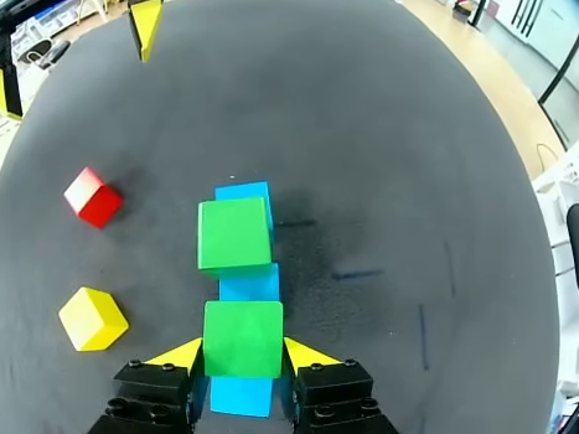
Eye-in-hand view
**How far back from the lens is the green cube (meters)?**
0.085 meters.

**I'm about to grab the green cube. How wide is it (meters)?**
0.028 meters.

